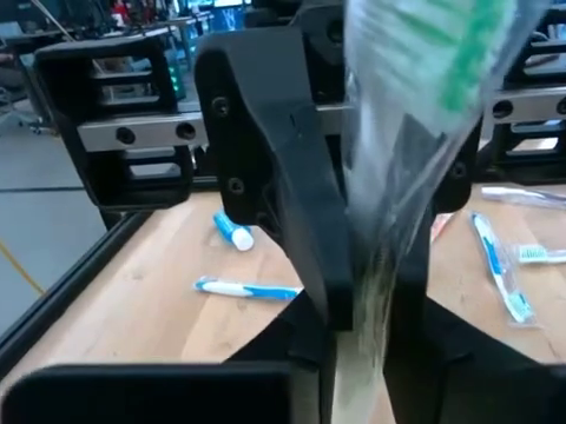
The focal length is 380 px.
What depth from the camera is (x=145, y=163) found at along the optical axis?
14.6 centimetres

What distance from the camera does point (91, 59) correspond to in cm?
11.6

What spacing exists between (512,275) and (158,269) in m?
0.41

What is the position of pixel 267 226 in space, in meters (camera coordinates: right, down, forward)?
(-0.005, 0.005, 0.122)

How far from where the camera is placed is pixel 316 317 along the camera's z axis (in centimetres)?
7.4

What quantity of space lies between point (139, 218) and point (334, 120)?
0.52m

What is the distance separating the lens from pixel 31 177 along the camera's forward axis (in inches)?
128.86

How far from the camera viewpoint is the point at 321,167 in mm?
73

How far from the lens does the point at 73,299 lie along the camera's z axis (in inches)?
17.79

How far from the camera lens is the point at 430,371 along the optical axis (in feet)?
0.20

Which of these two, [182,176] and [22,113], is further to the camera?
[22,113]

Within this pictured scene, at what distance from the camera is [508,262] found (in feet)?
1.31

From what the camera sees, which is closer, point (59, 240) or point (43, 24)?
point (59, 240)

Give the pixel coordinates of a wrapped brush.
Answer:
[409,153]

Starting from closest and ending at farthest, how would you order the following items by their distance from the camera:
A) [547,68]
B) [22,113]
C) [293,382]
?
[293,382], [547,68], [22,113]

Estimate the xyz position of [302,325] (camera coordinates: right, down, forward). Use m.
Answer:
(0.004, 0.021, 0.071)

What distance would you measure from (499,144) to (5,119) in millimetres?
5572

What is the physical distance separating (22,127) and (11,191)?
1.93 metres
